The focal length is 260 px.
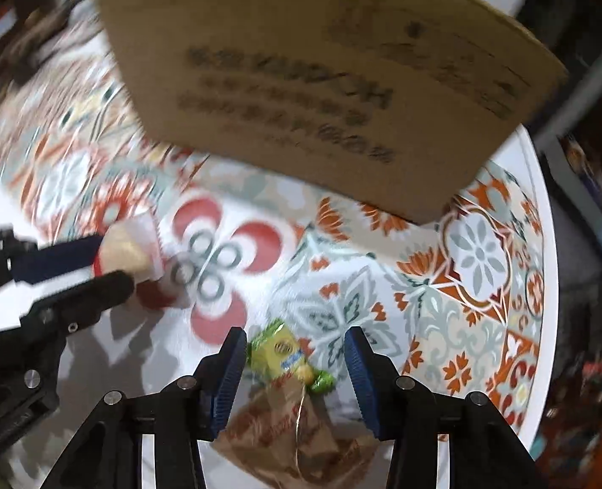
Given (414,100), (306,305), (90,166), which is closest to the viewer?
(414,100)

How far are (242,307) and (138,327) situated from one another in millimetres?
67

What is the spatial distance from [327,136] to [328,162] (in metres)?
0.02

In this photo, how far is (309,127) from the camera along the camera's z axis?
5.04 inches

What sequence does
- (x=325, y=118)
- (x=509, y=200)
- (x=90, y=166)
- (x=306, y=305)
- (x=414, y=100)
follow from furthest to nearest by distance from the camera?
(x=509, y=200), (x=90, y=166), (x=306, y=305), (x=325, y=118), (x=414, y=100)

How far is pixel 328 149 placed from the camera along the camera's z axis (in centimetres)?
14.0

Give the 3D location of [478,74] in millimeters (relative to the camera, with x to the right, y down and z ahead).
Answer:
(67, -66, 66)

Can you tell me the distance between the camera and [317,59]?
0.291 feet

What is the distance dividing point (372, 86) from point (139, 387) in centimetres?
19.8

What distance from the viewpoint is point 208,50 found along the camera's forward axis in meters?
0.09

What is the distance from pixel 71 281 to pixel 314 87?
0.20m

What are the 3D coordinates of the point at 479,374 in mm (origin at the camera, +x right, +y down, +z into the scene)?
(131, 91, 139)

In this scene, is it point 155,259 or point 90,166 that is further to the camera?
point 90,166

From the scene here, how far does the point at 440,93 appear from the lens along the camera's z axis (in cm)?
8.2

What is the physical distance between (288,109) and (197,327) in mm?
128

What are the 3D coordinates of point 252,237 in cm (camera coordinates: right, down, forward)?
(-3.0, -0.4, 15.9)

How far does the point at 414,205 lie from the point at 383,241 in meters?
0.03

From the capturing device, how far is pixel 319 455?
84mm

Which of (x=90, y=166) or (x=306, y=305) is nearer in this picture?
(x=306, y=305)

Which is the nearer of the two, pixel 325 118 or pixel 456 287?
pixel 325 118

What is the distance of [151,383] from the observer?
0.387 ft

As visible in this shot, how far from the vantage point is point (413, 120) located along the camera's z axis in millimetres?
101

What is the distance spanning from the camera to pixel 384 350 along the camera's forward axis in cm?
14.1
